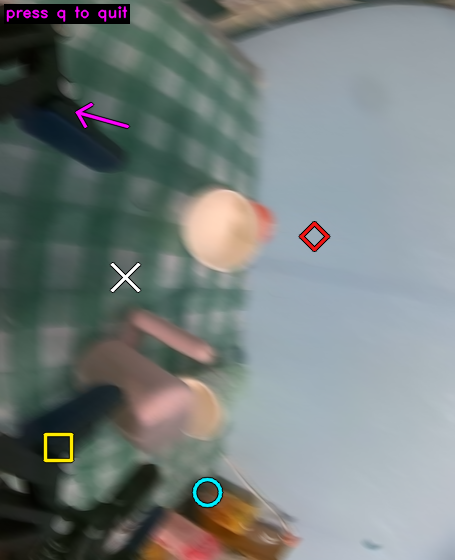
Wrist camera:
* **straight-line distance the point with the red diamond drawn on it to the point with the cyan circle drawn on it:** 58.5 cm
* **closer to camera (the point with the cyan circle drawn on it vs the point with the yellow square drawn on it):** the point with the yellow square drawn on it
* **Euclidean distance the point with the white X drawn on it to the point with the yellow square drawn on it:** 18.8 cm
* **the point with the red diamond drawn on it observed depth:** 36.3 cm
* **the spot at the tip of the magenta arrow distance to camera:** 6.0 cm
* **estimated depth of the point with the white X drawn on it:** 22.8 cm
